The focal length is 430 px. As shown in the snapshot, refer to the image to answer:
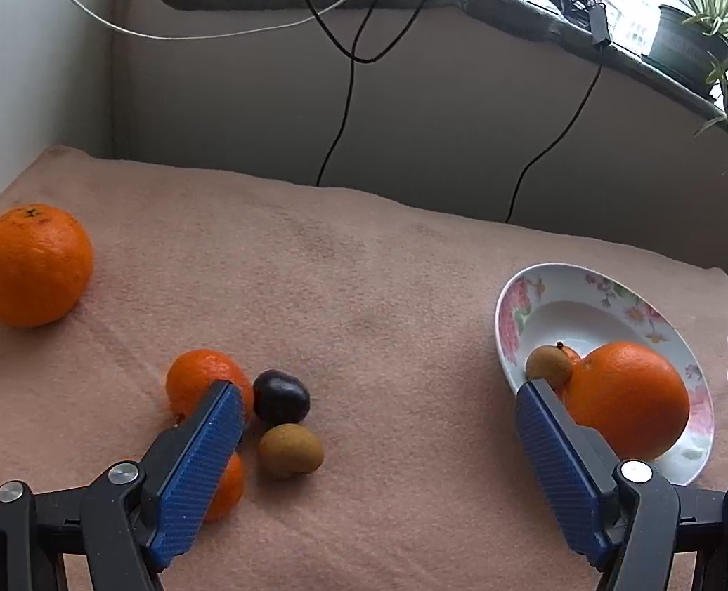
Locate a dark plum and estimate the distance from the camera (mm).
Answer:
(281, 397), 186 mm

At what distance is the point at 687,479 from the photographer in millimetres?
174

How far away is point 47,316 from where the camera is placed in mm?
179

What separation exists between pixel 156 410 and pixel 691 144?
692 mm

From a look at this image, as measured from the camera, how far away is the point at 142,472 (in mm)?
73

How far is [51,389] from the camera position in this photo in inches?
6.59

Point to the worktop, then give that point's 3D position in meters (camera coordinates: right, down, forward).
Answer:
(388,281), at (0.016, -0.009, 0.278)

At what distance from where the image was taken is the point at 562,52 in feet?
1.26

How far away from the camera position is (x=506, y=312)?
9.59 inches

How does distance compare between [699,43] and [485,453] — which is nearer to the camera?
[485,453]

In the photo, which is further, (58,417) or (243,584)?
(58,417)

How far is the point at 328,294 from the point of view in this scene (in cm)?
25.8

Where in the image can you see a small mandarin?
[201,376]

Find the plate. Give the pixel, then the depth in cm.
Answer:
(528, 295), 26.6 cm

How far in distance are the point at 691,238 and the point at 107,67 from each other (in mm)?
901

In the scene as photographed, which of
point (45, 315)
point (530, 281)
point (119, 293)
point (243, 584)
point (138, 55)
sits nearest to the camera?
point (243, 584)

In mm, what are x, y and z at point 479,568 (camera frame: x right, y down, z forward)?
(49, 120, 157)

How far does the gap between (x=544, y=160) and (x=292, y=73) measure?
30.9 cm

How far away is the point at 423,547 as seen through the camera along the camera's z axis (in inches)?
6.37

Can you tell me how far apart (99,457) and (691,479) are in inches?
11.73

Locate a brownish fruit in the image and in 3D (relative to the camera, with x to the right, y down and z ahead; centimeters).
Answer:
(289, 450), at (-3.1, 6.4, 16.7)

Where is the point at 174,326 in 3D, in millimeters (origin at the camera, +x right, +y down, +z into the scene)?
(-101, 17, 215)
